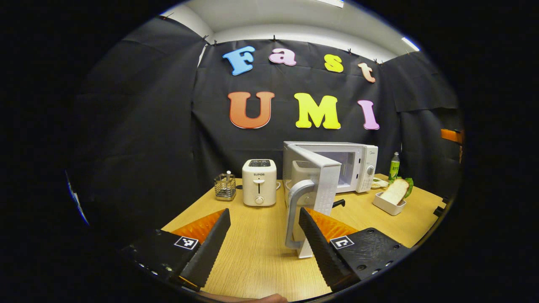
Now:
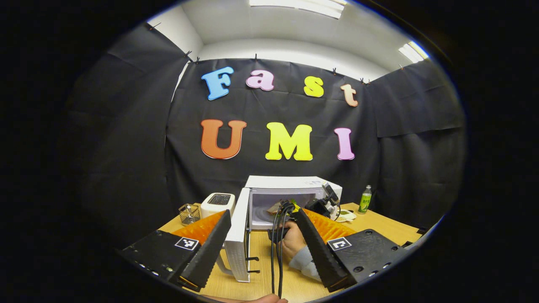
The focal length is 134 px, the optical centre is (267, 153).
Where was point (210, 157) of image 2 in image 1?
[239, 127]
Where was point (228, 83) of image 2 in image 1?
[251, 60]
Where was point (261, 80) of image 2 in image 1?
[283, 56]
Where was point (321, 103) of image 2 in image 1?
[343, 78]
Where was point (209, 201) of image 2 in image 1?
[249, 165]
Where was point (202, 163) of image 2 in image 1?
[231, 134]
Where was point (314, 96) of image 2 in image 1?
[335, 71]
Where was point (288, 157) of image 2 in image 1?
[317, 125]
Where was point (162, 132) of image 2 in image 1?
[187, 107]
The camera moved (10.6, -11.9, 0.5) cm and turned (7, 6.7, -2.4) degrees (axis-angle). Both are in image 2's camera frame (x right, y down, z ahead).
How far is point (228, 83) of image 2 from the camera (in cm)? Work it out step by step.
Same point in image 1: (251, 60)
Lens distortion: too large to triangulate
Depth ≈ 86.1 cm
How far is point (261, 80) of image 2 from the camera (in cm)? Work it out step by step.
Same point in image 1: (283, 56)
Lens distortion: too large to triangulate
Depth ≈ 91.2 cm
